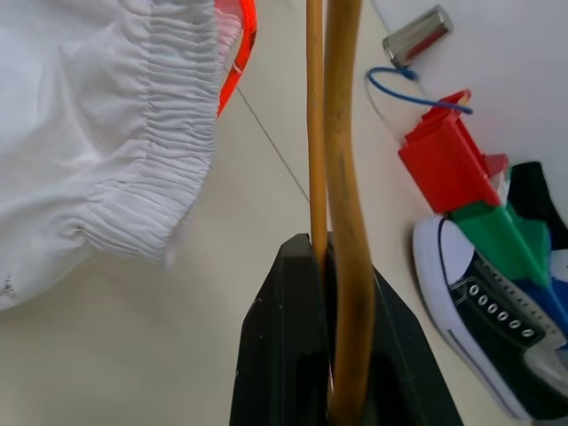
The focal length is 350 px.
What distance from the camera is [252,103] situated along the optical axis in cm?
27.0

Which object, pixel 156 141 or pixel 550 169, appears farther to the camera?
pixel 550 169

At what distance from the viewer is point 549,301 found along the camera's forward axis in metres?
0.44

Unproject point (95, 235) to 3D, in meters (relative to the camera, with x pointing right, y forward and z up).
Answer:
(-0.054, 0.101, -0.007)

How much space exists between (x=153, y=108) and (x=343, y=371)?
85 millimetres

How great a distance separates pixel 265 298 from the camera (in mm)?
68

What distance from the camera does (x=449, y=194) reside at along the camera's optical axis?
446 mm

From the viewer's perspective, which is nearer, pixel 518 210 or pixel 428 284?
pixel 428 284

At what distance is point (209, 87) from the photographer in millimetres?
98

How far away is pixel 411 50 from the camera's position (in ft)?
1.71

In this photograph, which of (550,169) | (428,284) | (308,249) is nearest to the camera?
(308,249)

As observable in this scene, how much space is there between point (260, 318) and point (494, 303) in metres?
0.39

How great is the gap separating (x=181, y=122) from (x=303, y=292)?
0.06 m

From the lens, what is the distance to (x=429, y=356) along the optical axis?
6.1 centimetres

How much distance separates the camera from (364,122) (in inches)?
16.34

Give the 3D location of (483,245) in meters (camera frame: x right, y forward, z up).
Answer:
(0.263, 0.452, -0.043)

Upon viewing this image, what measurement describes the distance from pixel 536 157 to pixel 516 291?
272 mm

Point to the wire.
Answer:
(387,88)
